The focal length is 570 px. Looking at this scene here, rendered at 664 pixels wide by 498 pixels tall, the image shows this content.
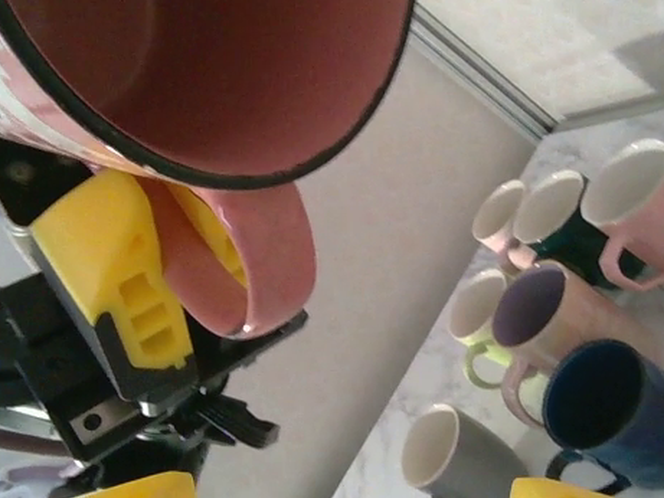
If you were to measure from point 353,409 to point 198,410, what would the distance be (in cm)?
65.8

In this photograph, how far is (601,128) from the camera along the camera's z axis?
745mm

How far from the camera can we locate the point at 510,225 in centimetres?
60.2

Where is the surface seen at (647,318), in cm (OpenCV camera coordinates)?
(28.7, 6.3, 50.1)

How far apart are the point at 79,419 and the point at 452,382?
1.909 ft

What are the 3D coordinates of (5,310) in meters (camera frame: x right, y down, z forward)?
(-0.113, 0.021, 0.197)

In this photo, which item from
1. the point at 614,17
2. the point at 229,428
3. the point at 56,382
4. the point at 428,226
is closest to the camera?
the point at 56,382

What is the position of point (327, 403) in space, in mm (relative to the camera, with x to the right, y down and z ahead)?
(-6, 237, 853)

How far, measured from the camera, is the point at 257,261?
0.379 feet

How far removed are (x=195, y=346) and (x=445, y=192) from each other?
0.748m

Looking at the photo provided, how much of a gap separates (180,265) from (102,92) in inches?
2.18

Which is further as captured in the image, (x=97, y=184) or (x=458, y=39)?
(x=458, y=39)

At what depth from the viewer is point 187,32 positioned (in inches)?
6.35

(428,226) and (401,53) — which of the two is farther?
(428,226)

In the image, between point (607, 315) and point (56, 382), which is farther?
point (607, 315)

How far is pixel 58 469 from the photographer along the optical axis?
0.336m

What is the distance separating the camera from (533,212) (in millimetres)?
559

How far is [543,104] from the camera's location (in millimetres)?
879

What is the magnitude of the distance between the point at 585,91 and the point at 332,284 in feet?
1.469

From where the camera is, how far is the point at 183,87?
0.509 ft

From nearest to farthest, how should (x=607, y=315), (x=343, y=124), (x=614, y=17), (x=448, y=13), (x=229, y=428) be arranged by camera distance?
(x=343, y=124), (x=229, y=428), (x=607, y=315), (x=614, y=17), (x=448, y=13)

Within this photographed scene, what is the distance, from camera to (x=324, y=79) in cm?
12.5

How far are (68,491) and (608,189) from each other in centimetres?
46.2
